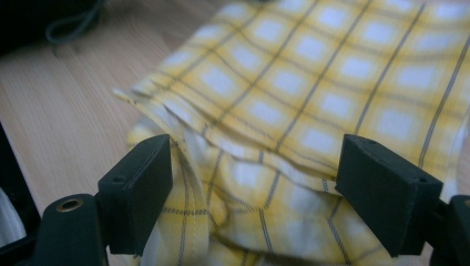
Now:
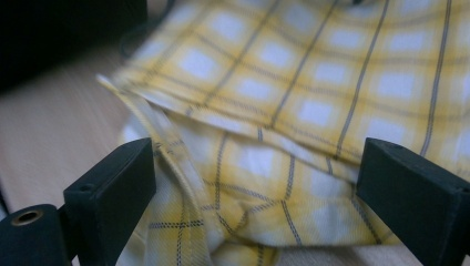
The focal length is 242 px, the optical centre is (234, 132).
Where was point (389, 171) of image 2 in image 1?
on the gripper
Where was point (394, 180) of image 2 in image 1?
on the gripper
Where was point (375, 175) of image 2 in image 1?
on the gripper
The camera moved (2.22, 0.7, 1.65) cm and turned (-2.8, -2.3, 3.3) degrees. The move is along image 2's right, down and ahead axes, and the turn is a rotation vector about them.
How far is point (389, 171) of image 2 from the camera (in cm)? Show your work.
Match in image 1: it moves with the camera, so can't triangulate
Depth by eye ≈ 7.7 cm
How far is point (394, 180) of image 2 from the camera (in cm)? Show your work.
Match in image 1: it moves with the camera, so can't triangulate
Depth by eye ≈ 7.5 cm
